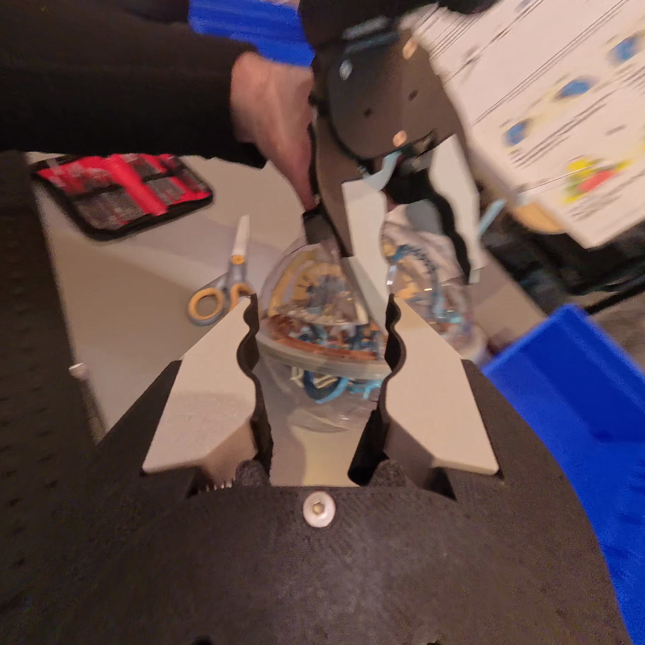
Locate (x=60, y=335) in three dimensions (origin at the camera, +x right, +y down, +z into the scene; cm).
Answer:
(-26.8, 1.3, 27.7)

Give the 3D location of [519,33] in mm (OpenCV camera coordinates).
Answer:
(273, -400, 374)

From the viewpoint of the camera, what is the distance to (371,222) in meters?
0.16

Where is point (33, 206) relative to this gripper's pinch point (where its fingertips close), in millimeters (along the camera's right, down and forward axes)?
(-358, -128, 182)

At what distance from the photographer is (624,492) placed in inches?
12.51

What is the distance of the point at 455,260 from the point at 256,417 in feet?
0.64

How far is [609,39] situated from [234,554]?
60.2 cm

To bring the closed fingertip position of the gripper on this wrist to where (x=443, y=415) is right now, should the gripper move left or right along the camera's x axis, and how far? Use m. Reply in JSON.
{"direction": "right", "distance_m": 0.031}

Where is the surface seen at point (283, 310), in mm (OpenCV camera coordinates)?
(-31, -9, 214)

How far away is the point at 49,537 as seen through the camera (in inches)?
8.13

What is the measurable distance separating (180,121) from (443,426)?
0.25 meters

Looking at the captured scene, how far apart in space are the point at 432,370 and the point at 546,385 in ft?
1.54

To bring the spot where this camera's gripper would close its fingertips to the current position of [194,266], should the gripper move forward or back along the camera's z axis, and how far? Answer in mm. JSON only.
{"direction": "forward", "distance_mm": 217}

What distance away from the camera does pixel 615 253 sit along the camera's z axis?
103.1 centimetres

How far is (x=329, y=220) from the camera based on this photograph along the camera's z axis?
6.12 inches

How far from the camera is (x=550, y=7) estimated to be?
0.36 metres

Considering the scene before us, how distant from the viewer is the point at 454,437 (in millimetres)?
66

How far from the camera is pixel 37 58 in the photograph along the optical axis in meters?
0.18

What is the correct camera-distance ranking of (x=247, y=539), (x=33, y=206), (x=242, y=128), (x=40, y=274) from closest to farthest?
(x=247, y=539) → (x=242, y=128) → (x=40, y=274) → (x=33, y=206)

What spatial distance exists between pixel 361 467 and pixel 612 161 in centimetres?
46.4

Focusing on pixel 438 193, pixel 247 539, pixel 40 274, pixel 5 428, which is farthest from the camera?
pixel 40 274

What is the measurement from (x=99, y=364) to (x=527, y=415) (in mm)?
547

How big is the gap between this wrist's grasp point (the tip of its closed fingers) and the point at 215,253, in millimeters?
294

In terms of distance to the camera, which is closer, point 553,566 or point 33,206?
point 553,566

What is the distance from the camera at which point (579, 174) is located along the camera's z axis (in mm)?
328

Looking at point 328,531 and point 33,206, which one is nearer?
point 328,531

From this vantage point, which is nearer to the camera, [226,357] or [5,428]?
[226,357]
